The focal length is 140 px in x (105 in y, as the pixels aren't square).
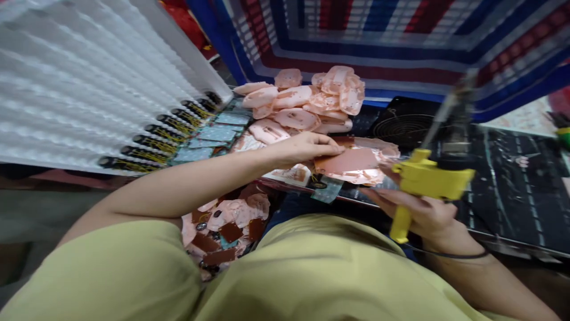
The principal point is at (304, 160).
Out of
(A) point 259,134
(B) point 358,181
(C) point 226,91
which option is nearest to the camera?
(B) point 358,181

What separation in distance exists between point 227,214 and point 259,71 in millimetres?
601

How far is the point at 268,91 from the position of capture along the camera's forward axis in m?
0.336

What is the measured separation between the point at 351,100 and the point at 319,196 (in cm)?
28.5

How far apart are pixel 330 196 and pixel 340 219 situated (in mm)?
114

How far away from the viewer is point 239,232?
1.467 feet

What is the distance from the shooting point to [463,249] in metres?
0.169

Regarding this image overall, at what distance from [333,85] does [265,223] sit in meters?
0.585

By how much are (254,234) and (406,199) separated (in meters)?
0.496

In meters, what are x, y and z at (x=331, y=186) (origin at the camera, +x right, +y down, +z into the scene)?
(0.054, 0.070, 0.283)

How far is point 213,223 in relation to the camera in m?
0.445

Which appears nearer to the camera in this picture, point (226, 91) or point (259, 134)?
point (259, 134)

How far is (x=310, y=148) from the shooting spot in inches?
7.02

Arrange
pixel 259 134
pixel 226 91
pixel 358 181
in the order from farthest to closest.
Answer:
pixel 226 91 > pixel 259 134 > pixel 358 181

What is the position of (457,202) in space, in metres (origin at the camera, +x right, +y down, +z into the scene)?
(0.297, 0.109, 0.275)

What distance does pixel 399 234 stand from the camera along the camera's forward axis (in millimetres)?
168

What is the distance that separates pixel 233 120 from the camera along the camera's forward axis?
0.336 meters

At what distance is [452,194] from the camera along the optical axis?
0.107 m

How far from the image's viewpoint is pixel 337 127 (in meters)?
0.340

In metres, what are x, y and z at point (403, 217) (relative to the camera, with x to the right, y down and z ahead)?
(0.111, 0.085, 0.157)

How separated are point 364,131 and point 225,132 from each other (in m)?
0.333
